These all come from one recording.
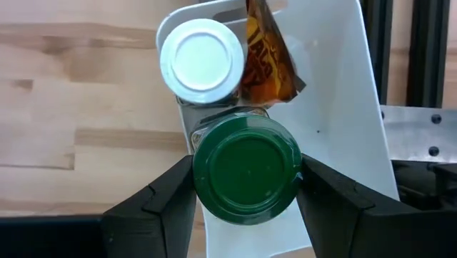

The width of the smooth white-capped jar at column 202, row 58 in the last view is 1.7 in.
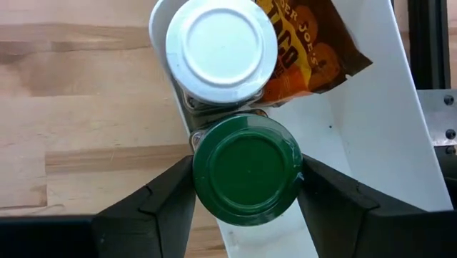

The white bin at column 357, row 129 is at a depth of 7.9 in.
